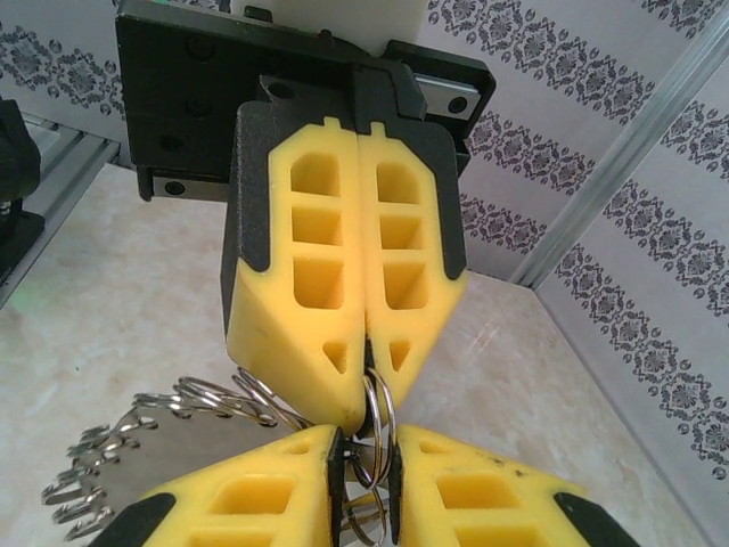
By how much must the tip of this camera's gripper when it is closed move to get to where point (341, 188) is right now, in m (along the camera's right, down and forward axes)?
(-0.006, -0.055, 0.003)

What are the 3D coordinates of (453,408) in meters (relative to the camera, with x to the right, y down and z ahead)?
(0.096, 0.140, 0.480)

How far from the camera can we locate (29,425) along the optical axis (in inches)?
11.50

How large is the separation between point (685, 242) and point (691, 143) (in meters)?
0.154

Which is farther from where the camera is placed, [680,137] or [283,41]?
[680,137]

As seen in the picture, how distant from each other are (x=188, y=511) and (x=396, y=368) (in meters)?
0.046

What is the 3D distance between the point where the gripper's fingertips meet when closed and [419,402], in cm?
38.9

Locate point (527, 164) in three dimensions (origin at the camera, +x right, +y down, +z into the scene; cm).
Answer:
(26.9, -18.7, 73.5)

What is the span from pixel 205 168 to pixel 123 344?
0.300 meters

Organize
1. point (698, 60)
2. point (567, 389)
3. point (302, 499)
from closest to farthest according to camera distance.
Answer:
point (302, 499) < point (567, 389) < point (698, 60)

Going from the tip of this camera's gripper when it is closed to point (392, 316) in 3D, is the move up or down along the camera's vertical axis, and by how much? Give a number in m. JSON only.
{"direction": "up", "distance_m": 0.027}

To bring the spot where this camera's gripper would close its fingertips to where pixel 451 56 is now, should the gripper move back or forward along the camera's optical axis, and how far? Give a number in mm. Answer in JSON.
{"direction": "forward", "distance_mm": 43}

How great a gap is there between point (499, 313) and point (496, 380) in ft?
0.532

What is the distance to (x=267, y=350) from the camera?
92 mm

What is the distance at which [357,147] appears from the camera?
103 millimetres

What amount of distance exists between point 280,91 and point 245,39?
1.4 centimetres

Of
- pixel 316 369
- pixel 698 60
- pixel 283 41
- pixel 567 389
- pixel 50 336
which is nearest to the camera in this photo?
pixel 316 369

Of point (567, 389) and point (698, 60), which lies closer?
point (567, 389)

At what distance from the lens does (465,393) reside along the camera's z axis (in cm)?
50.9

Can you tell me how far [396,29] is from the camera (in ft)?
0.440

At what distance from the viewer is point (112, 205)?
1.647 feet

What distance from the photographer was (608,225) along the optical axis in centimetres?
75.2

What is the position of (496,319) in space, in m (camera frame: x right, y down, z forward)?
(0.197, 0.062, 0.674)

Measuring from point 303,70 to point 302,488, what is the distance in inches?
3.70

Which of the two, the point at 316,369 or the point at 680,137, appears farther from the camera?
the point at 680,137

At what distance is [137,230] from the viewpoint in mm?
487

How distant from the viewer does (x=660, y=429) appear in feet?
1.945
